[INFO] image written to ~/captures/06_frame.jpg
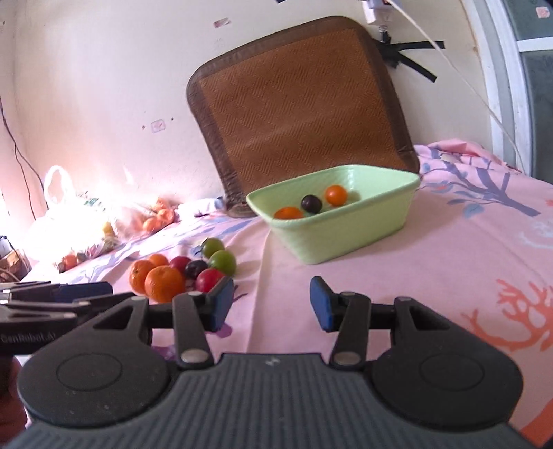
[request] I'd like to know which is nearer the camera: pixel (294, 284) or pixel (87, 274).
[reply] I'd say pixel (294, 284).
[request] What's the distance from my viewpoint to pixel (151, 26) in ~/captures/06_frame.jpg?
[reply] It's about 40.1 cm away.
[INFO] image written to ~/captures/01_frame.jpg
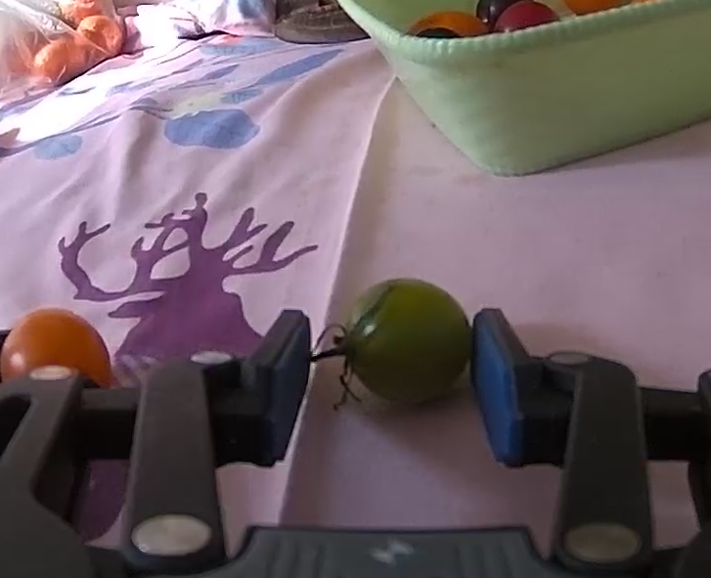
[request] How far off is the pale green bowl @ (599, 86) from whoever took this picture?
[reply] 20.4 cm.
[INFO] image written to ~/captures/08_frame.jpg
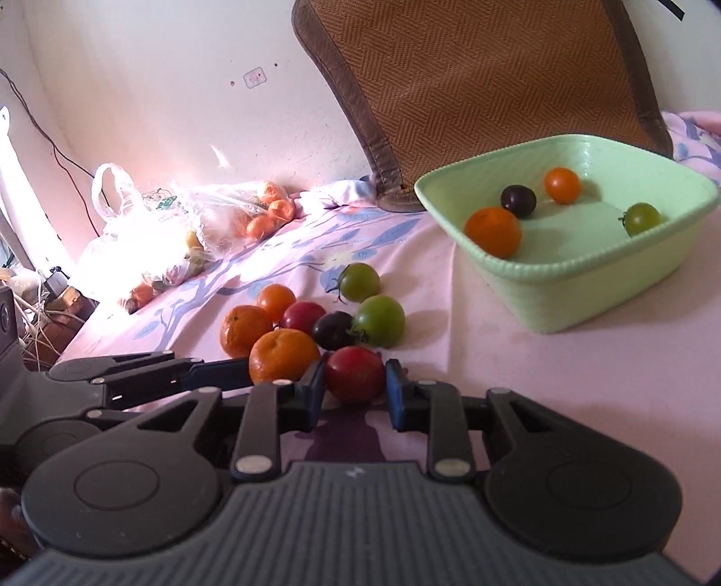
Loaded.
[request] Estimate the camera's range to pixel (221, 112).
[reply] 43.0 cm.
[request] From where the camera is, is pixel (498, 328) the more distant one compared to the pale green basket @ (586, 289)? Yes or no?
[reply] Yes
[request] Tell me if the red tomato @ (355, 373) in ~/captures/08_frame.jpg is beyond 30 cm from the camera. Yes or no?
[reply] No
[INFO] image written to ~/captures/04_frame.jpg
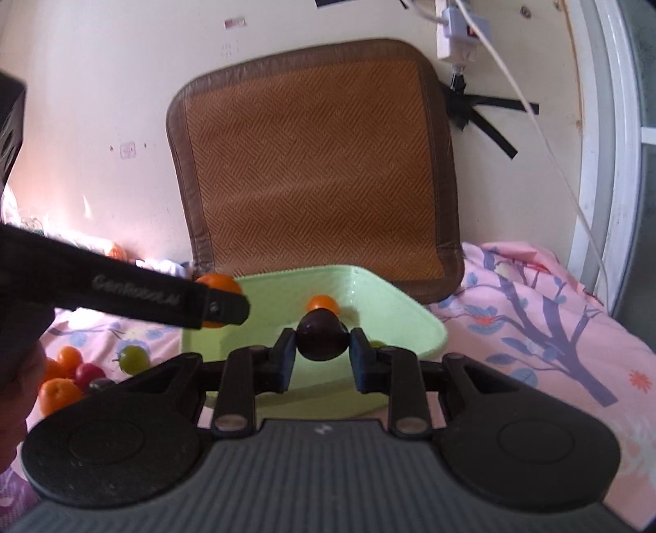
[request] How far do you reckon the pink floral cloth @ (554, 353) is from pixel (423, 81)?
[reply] approx 34.4 cm
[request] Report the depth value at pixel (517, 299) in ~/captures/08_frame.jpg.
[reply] 14.0 cm or so.
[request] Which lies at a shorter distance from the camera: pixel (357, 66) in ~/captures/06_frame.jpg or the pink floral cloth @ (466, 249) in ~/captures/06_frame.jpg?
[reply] The nearer one is the pink floral cloth @ (466, 249) in ~/captures/06_frame.jpg.
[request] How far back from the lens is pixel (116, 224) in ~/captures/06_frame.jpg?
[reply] Roughly 43.9 cm.
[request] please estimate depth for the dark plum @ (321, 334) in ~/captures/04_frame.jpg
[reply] That's 12.9 cm.
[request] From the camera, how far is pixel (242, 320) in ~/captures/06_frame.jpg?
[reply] Roughly 18.9 cm from the viewpoint.
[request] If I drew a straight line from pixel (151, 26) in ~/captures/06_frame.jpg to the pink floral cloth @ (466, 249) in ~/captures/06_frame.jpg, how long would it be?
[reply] It's about 66.8 cm.
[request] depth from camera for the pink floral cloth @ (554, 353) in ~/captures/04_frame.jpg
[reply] It's roughly 21.2 cm from the lens.
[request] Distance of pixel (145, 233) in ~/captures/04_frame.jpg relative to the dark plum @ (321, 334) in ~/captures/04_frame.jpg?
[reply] Close to 43.7 cm.
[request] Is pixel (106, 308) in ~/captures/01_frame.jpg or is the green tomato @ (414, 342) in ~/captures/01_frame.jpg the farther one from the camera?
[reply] Pixel (106, 308) in ~/captures/01_frame.jpg, by depth.
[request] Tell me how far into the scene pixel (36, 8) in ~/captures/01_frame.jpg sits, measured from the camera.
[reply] About 47.8 cm.
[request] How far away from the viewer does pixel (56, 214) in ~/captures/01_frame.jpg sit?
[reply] It's about 28.9 cm away.
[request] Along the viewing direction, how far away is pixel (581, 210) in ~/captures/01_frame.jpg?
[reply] 20.7 cm or so.
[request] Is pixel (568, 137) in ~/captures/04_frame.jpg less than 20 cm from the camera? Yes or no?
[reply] No
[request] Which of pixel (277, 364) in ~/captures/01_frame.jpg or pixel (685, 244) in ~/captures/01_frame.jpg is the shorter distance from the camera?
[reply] Closer: pixel (277, 364) in ~/captures/01_frame.jpg
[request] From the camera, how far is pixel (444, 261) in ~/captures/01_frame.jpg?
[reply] Depth: 20.4 cm.
